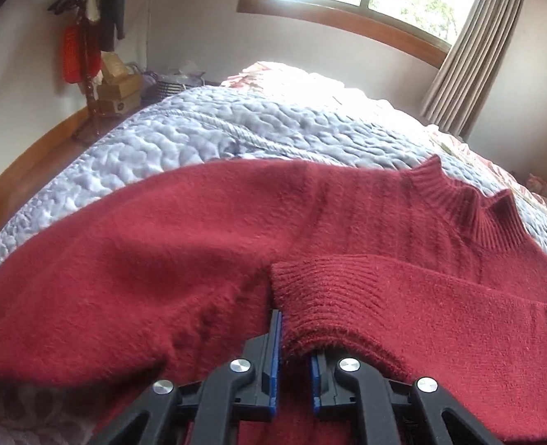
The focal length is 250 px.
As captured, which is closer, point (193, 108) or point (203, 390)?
point (203, 390)

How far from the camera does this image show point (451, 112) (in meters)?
1.143

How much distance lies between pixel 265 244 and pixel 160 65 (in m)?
2.375

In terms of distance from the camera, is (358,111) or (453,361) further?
(358,111)

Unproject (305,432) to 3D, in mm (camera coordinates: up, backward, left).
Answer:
(-98, -88, -13)

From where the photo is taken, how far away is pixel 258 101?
29.7 cm

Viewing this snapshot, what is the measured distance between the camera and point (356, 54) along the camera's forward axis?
1.302 metres

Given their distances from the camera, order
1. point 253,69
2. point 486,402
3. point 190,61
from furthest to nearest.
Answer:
1. point 190,61
2. point 253,69
3. point 486,402

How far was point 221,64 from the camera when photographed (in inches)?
65.51

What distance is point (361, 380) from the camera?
6.3cm

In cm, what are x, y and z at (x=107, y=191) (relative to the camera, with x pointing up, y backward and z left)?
(3.3, -19.9, 15.5)

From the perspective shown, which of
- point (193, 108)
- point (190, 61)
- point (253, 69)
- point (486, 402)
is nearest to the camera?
point (486, 402)

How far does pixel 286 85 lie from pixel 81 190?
914 millimetres

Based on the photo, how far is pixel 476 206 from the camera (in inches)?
7.34

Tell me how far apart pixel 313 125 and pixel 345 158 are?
68mm

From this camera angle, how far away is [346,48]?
130.0 centimetres

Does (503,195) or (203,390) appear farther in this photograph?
(503,195)

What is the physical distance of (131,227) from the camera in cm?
13.6

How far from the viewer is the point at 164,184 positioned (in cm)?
18.1

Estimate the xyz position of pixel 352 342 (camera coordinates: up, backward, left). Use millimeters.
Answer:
(-47, -88, -31)

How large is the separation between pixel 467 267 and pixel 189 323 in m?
0.215

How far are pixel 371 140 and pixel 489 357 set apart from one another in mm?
260

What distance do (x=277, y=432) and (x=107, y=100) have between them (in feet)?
7.462
